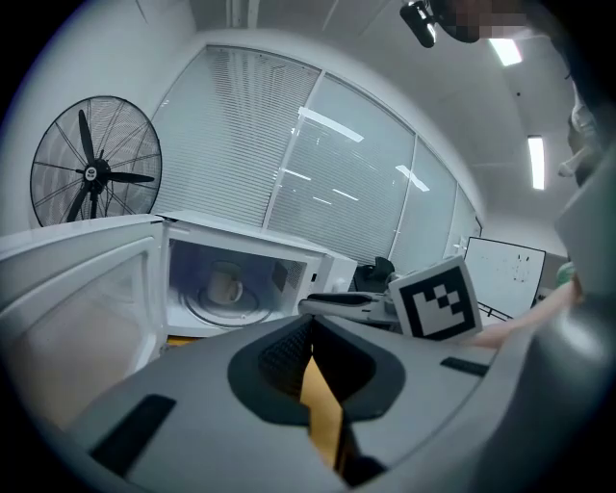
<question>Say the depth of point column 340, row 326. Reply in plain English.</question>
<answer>Maybe 8.6cm.</answer>
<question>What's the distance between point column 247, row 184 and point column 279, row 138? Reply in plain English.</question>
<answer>approx 37.7cm</answer>
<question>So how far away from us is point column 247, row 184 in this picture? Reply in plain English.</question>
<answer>Looks like 82.3cm.</answer>
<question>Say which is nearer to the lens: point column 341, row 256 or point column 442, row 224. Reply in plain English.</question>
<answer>Point column 341, row 256 is closer.</answer>
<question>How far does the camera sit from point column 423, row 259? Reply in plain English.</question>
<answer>The depth is 143.3cm.</answer>
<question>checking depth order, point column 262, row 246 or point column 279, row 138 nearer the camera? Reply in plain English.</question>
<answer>Pretty sure it's point column 262, row 246.</answer>
